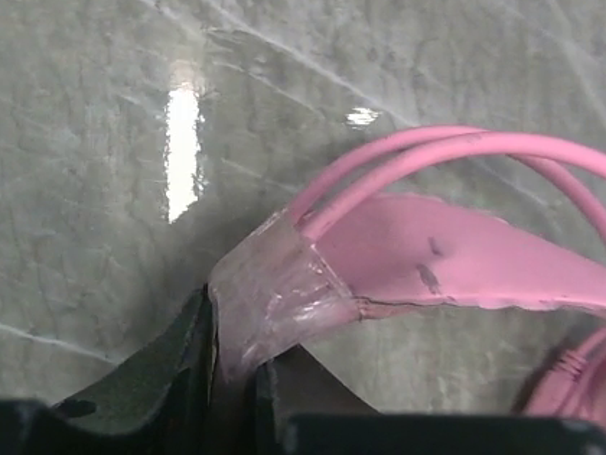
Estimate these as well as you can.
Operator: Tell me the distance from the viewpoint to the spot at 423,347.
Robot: Roughly 19.4 cm from the viewpoint.
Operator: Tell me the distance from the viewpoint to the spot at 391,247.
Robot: Roughly 12.8 cm from the viewpoint.
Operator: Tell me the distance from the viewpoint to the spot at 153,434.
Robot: Roughly 6.2 cm from the viewpoint.
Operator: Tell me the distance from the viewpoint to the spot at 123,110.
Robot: Roughly 15.3 cm from the viewpoint.
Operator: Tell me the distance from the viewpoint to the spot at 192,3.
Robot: Roughly 15.8 cm from the viewpoint.
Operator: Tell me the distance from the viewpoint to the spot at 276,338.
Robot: Roughly 10.3 cm from the viewpoint.
